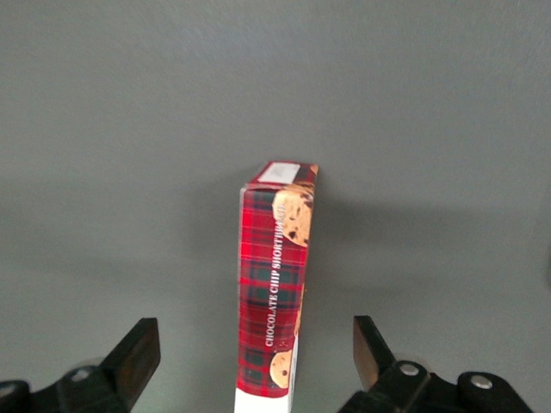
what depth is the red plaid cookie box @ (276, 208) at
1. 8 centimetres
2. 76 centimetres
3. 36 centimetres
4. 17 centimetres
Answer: 4
